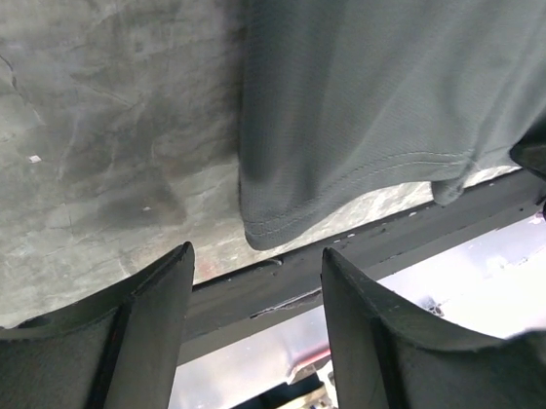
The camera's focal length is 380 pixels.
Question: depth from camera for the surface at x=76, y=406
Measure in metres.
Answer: 0.064

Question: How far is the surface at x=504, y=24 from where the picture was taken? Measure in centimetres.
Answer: 13.8

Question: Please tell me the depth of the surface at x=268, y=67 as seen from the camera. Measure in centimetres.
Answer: 10.7

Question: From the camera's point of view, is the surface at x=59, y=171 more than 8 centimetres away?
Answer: yes

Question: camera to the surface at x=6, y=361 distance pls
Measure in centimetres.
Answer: 4.7

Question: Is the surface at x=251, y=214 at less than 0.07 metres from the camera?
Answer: no

